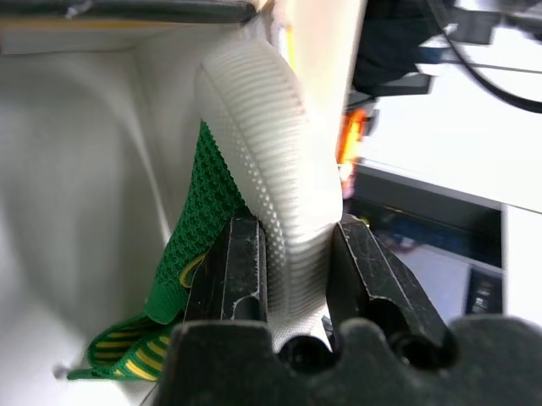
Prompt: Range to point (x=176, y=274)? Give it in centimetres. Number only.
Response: 12.1

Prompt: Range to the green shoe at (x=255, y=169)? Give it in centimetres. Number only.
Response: 7.5

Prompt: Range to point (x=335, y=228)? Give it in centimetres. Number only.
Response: 8.0

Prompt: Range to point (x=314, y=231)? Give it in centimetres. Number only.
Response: 7.7

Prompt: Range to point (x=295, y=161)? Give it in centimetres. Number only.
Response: 7.5

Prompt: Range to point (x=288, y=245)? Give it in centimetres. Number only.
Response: 7.7

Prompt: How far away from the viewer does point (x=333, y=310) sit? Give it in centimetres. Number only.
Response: 7.9

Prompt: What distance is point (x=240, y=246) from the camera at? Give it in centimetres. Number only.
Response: 6.9

